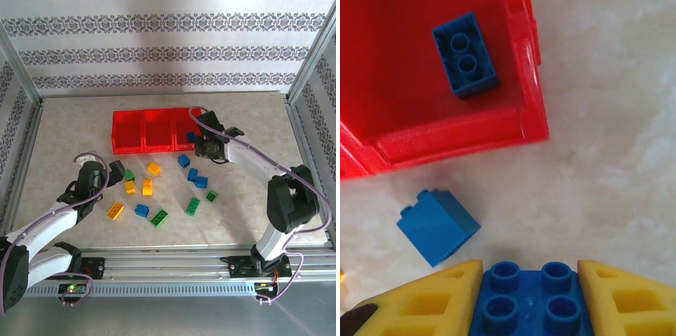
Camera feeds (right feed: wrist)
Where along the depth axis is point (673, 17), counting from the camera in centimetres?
18.6 centimetres

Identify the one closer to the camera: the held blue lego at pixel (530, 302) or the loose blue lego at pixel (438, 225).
The held blue lego

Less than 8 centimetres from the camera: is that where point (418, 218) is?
No

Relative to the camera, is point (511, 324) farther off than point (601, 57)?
No

